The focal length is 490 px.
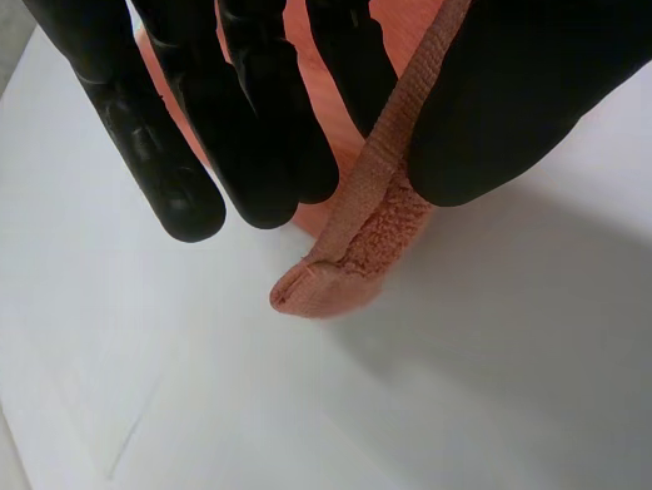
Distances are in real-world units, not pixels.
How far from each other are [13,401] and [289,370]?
289mm

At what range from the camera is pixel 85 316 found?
34.4 centimetres

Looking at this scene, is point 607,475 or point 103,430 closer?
point 607,475

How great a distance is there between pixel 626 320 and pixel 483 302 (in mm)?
44

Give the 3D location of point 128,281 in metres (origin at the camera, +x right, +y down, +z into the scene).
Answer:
(-0.129, 0.024, 0.319)

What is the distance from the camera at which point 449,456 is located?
0.573 ft

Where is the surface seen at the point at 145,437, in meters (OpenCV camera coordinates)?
(-0.102, 0.109, 0.278)

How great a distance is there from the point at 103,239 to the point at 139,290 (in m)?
0.068

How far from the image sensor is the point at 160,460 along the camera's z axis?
266 mm

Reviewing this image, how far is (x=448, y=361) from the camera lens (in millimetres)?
181

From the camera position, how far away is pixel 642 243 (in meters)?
0.151

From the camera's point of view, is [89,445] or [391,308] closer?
[391,308]

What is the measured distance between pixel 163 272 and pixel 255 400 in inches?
4.26

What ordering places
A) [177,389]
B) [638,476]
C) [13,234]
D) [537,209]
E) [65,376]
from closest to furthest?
[638,476] < [537,209] < [177,389] < [65,376] < [13,234]

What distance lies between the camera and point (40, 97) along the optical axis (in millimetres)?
518

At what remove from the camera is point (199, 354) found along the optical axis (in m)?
0.264

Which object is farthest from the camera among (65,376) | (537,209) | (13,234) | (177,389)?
(13,234)

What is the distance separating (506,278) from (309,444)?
10.8 cm

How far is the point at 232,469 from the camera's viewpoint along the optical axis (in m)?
0.235

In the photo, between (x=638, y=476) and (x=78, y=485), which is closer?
(x=638, y=476)

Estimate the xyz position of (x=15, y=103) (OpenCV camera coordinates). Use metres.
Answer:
(-0.368, -0.168, 0.571)

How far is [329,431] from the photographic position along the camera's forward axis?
20.6cm

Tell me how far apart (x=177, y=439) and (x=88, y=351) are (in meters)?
0.112
